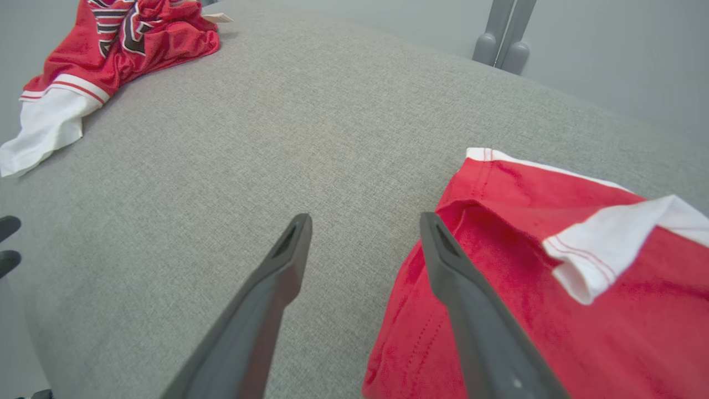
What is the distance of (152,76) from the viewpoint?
1.140 ft

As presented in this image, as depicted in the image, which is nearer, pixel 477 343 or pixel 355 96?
pixel 477 343

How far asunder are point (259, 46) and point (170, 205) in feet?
0.769

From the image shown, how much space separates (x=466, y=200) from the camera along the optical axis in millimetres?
138

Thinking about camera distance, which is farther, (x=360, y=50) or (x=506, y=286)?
(x=360, y=50)

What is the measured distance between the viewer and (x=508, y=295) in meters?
0.125

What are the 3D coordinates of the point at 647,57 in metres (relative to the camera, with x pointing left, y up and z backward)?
(-0.477, 0.231, -0.420)

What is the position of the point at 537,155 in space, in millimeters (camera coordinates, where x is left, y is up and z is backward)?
(-146, 35, -217)

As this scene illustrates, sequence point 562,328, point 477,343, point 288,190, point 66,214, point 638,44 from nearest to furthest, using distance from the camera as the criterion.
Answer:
point 477,343 → point 562,328 → point 288,190 → point 66,214 → point 638,44

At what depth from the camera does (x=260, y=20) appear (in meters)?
0.397

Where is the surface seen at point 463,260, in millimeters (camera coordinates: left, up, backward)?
(-32, -18, -82)

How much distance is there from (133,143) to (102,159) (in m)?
0.036

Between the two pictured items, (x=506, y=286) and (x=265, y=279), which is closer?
(x=265, y=279)

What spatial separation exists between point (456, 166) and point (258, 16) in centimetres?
38.5

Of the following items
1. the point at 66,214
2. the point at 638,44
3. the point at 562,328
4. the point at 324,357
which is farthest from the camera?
the point at 638,44

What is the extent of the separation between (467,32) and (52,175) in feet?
2.357

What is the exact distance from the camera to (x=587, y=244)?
0.107 meters

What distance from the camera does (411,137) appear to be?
0.238 metres

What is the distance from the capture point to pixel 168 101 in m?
0.310

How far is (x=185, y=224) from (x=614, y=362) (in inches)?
10.69

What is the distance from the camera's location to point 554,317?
0.116 m

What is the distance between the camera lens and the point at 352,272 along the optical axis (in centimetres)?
18.2

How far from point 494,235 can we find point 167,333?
0.216 metres
